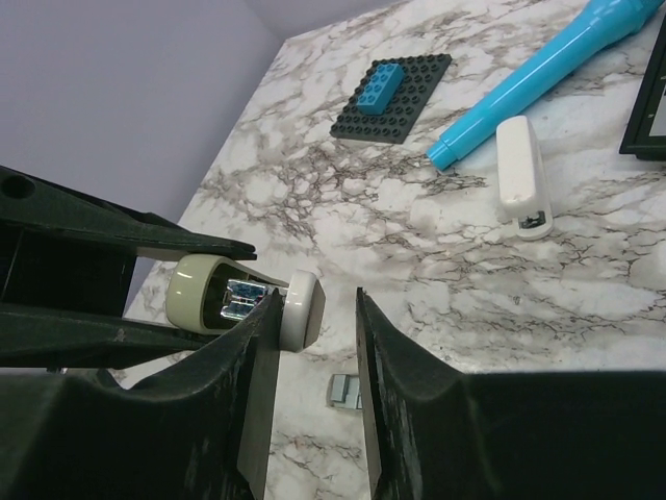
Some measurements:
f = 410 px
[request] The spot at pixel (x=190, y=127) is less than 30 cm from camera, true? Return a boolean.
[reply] false
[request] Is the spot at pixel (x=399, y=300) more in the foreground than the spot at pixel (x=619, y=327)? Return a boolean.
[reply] false
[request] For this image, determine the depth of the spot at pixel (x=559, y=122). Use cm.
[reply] 36.3
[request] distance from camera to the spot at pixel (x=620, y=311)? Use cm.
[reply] 26.9
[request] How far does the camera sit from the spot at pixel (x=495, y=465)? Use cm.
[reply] 3.1
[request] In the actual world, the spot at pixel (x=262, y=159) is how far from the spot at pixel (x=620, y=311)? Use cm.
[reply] 53.1
